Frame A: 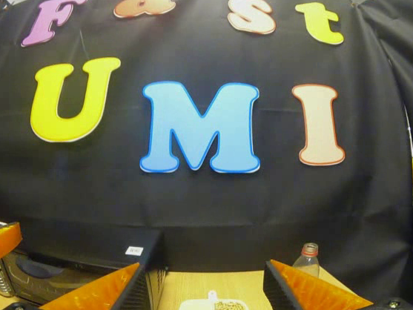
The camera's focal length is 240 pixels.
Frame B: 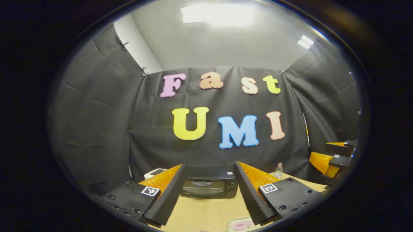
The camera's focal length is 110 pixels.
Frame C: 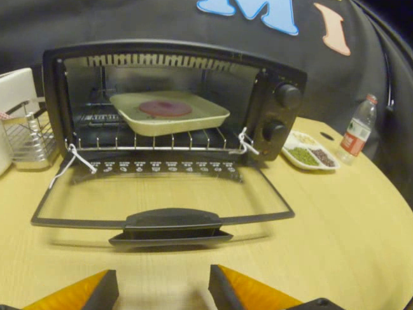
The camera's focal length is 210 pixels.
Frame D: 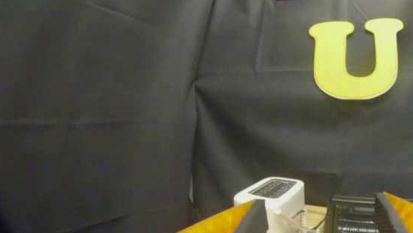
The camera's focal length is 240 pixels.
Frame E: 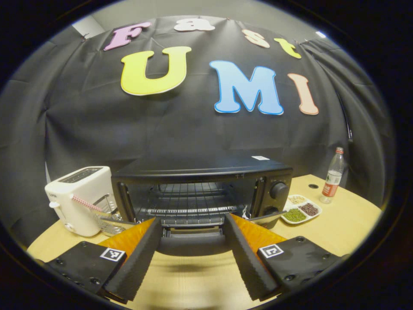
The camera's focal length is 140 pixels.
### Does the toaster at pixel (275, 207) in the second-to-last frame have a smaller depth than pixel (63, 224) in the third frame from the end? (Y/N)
N

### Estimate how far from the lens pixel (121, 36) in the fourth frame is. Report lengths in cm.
approx. 80.5 centimetres

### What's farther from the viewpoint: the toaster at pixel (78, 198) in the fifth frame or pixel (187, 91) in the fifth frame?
pixel (187, 91) in the fifth frame

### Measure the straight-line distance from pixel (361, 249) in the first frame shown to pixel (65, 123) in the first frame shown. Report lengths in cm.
approx. 109.6 centimetres

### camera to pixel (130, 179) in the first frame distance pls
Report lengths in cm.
approx. 63.0 centimetres

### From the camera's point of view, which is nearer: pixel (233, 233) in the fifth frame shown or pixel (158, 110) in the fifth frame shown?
pixel (233, 233) in the fifth frame shown

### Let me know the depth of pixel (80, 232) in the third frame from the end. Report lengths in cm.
approx. 16.9 centimetres

